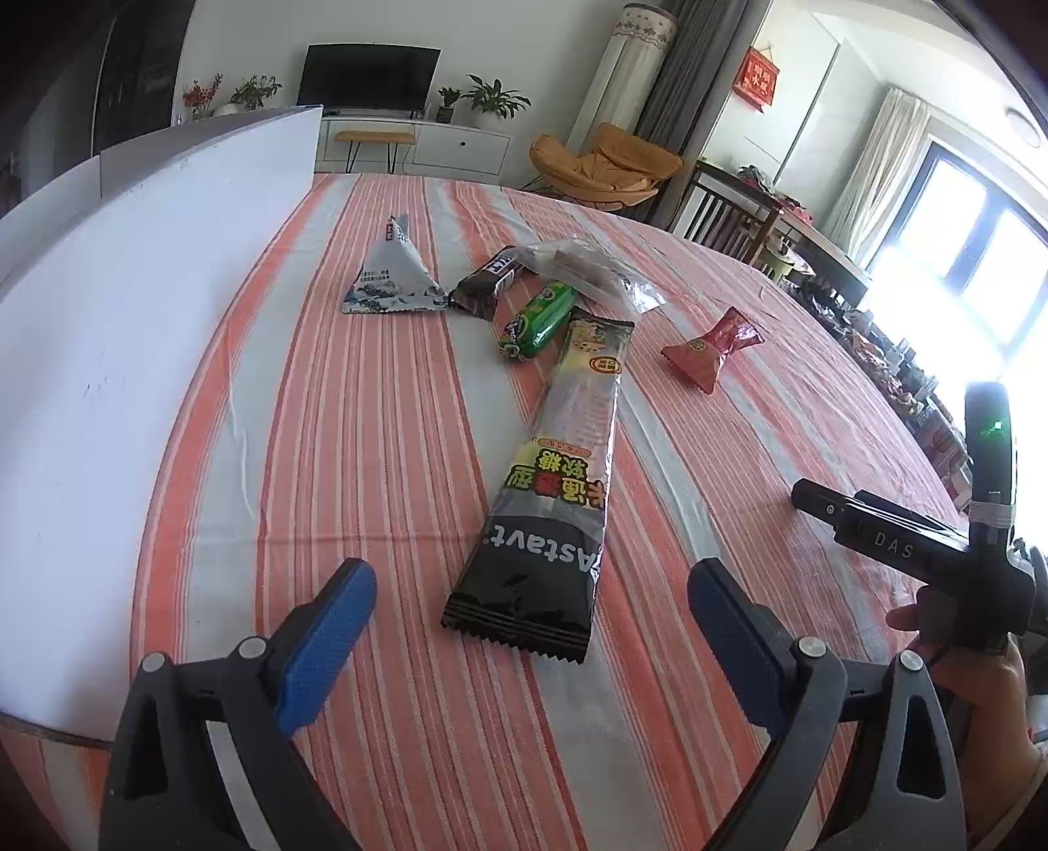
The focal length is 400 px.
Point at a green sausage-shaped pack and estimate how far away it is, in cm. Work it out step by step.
Pixel: (538, 318)
Opposite edges: (523, 307), (554, 335)
Span in pixels = √((554 − 523)² + (335 − 307)²) = 42 px
Real span ≈ 2.2 cm
Distance = focal length × real span ÷ span in pixels = 400 × 2.2 ÷ 42 = 21.0 cm
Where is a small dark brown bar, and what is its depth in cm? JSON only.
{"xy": [485, 282], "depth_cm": 22.0}
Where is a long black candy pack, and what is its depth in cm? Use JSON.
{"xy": [557, 472], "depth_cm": 14.7}
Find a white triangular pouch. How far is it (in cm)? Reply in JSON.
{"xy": [390, 282], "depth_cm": 19.7}
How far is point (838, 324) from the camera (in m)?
0.757
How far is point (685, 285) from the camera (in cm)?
39.7
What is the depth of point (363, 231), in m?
0.270
